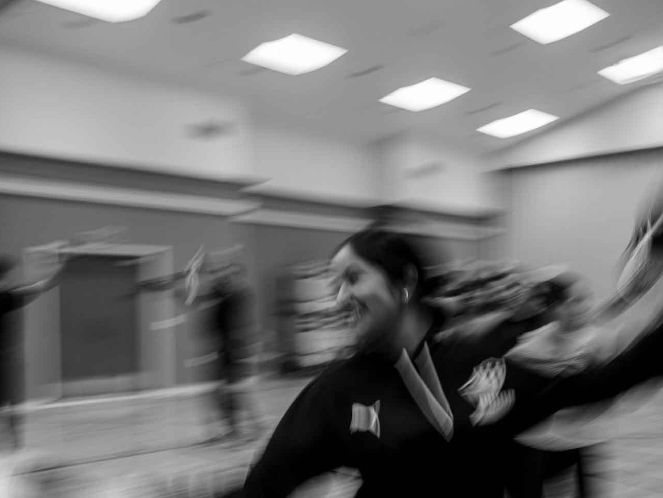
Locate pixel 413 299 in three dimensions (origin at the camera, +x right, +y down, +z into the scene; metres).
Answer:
(0.11, 0.07, 0.95)

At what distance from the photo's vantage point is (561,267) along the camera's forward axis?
2.03 meters

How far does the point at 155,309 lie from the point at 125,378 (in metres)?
1.07

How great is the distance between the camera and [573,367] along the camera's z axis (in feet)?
2.12

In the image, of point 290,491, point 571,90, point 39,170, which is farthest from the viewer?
point 39,170

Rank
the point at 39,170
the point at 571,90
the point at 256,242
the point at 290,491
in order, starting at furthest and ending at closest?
the point at 256,242 > the point at 39,170 > the point at 571,90 > the point at 290,491

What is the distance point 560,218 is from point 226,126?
6.66m

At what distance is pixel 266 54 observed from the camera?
912 cm

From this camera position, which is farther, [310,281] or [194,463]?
[310,281]

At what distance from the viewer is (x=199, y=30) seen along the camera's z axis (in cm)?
858

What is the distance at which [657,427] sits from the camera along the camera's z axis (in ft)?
21.7

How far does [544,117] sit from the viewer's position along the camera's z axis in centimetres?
537

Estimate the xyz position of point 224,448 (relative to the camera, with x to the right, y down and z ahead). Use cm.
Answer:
(-88, 164, 593)

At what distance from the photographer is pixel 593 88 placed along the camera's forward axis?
495 cm

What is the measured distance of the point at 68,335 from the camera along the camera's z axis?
9911 mm

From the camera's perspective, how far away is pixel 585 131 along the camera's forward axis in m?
4.68

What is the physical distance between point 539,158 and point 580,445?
426 cm

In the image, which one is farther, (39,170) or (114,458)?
(39,170)

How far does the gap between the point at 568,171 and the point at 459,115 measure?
2.00m

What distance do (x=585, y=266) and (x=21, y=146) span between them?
8.01 m

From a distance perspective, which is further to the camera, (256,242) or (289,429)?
(256,242)

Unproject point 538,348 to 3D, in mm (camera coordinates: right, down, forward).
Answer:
(285, 137, 961)

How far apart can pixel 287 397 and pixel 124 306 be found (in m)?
2.92
